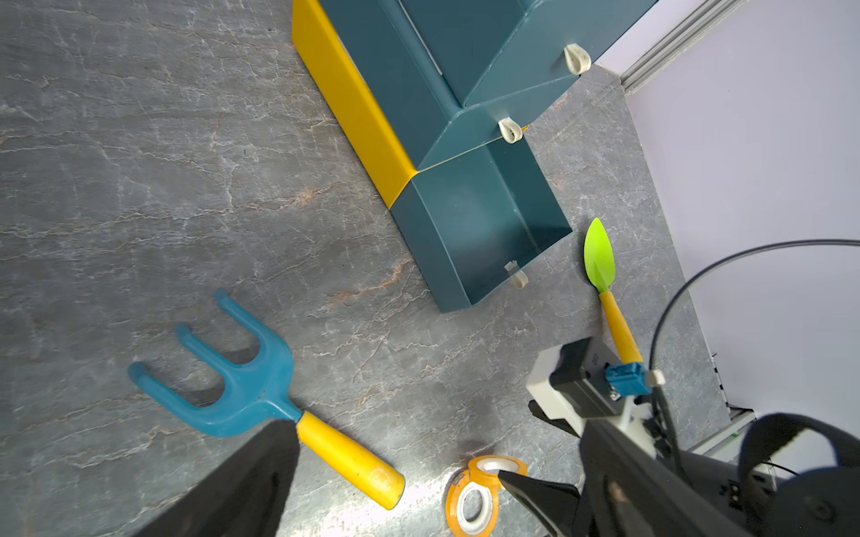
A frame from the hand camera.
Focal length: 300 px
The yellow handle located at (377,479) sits 9.3 in from the camera.
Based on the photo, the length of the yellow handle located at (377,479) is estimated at 3.9 in.
